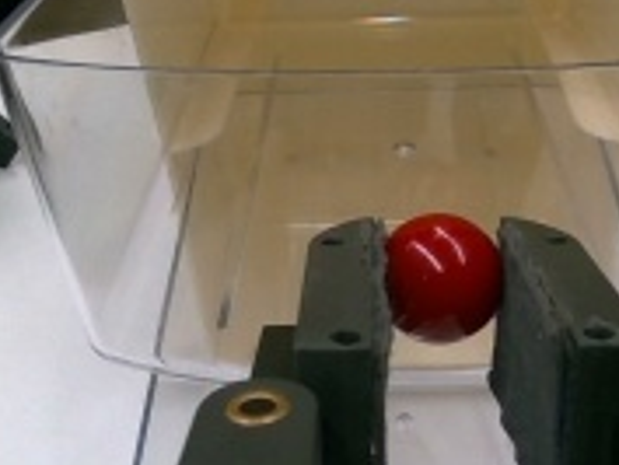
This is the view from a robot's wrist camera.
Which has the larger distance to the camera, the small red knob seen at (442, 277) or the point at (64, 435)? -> The point at (64, 435).
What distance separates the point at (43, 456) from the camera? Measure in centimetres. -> 25.5 cm.
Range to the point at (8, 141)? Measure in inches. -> 15.6 in.
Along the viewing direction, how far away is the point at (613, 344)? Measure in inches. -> 2.8 in.
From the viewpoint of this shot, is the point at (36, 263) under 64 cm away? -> Yes.
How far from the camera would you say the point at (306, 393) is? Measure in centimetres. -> 7.1 cm.
